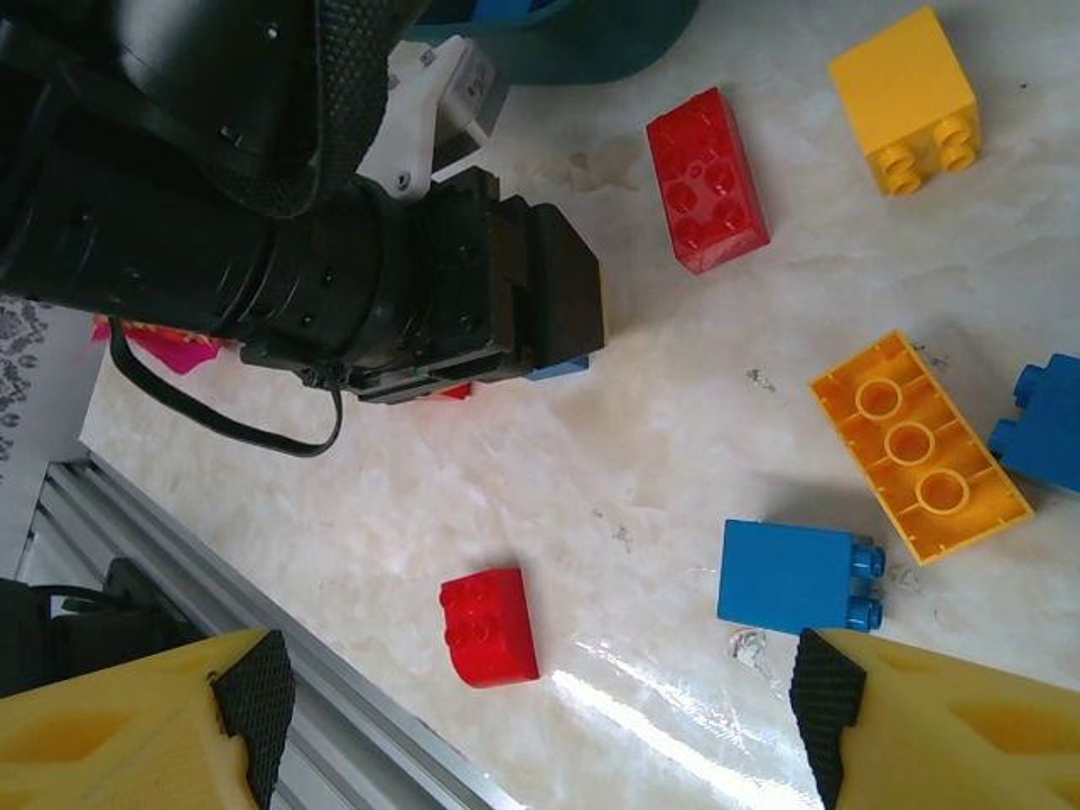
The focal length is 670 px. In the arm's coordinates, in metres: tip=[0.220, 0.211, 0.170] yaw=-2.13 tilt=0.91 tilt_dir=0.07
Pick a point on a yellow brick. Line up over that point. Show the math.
Yellow brick: at (901, 83)
Where the gripper would land: (808, 618)
Gap right in the image ≈ 0.045 m
Gap up in the image ≈ 0.159 m
Image right, in the arm's axes = (cos(yaw), sin(yaw)) = (cos(-2.13), sin(-2.13)) = (-0.531, -0.848)
Image up, in the arm's axes = (-sin(yaw), cos(yaw)) = (0.848, -0.531)
Move = gap right · image right + gap up · image up = 0.045 · (-0.531, -0.848) + 0.159 · (0.848, -0.531) = (0.111, -0.123) m
New position = tip + move = (0.220, 0.211) + (0.111, -0.123) = (0.331, 0.088) m
Distance to move = √(0.111² + (-0.123)²) = 0.166 m
Lined up before moving (within 0.02 m)? 0.166 ≥ 0.02, so no
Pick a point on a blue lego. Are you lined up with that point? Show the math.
Blue lego: at (788, 577)
Where the gripper would land: (808, 618)
Gap right in the image ≈ -0.005 m
Gap up in the image ≈ 0.011 m
Image right, in the arm's axes = (cos(yaw), sin(yaw)) = (cos(-2.13), sin(-2.13)) = (-0.531, -0.848)
Image up, in the arm's axes = (-sin(yaw), cos(yaw)) = (0.848, -0.531)
Move = gap right · image right + gap up · image up = -0.005 · (-0.531, -0.848) + 0.011 · (0.848, -0.531) = (0.012, -0.002) m
New position = tip + move = (0.220, 0.211) + (0.012, -0.002) = (0.232, 0.209) m
Distance to move = √(0.012² + (-0.002)²) = 0.012 m
Lined up (within 0.02 m)? 0.012 < 0.02, so yes
